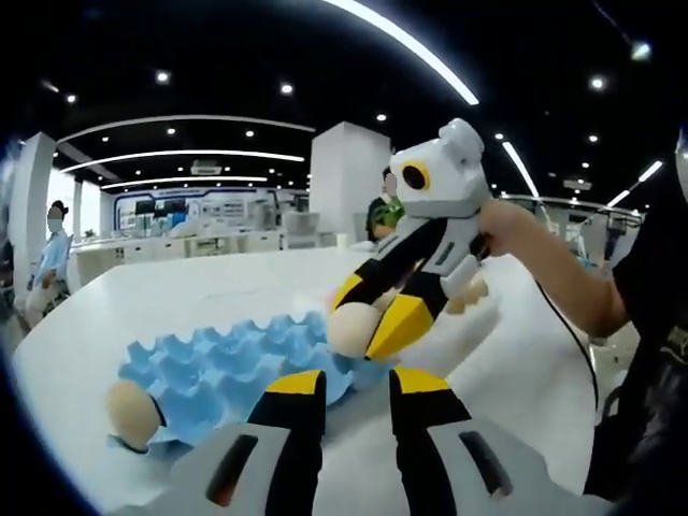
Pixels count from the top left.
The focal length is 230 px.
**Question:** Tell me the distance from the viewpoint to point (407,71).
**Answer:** Point (407,71) sits 2052 millimetres from the camera.

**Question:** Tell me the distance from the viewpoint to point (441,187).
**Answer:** Point (441,187) sits 165 millimetres from the camera.

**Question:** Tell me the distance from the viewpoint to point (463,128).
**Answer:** Point (463,128) sits 147 millimetres from the camera.

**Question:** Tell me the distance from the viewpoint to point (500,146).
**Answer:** Point (500,146) sits 3422 millimetres from the camera.

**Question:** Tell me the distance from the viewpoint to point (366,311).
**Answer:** Point (366,311) sits 158 millimetres from the camera.

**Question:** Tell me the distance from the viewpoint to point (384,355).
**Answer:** Point (384,355) sits 136 millimetres from the camera.

